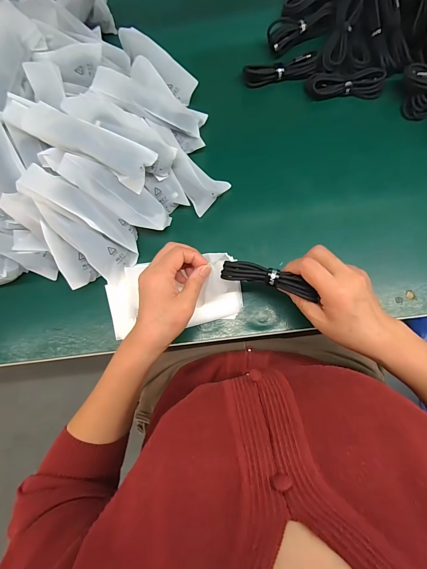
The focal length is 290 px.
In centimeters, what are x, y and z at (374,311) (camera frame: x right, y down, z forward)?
(16.4, 2.8, 29.6)

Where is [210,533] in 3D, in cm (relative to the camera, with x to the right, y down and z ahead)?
(-0.2, 14.6, 16.9)

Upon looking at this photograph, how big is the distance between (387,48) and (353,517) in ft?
1.892

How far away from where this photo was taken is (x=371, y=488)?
0.583ft

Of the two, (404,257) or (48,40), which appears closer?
(48,40)

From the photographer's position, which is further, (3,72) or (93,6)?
(93,6)

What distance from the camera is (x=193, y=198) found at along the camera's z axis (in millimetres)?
412

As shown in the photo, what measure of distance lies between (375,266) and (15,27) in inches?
32.80

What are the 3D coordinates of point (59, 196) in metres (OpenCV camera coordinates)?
(-0.189, -0.108, 0.355)

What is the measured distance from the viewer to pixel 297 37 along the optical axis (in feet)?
1.465

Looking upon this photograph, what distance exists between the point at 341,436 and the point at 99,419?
238 mm

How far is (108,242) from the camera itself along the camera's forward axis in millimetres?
385

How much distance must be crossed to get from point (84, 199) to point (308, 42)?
1.340ft

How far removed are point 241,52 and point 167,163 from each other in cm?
24.7

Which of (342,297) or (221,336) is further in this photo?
(221,336)

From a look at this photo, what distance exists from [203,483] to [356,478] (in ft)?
0.323

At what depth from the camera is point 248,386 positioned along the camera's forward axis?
25.4 centimetres

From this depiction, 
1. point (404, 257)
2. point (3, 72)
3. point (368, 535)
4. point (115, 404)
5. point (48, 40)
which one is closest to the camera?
point (368, 535)

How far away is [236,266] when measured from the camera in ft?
1.085

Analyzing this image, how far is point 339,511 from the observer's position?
16.8 cm

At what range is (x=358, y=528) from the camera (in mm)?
159

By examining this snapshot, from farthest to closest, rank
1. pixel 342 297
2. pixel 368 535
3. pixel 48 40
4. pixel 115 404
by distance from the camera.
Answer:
pixel 48 40, pixel 115 404, pixel 342 297, pixel 368 535

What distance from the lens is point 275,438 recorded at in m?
0.214
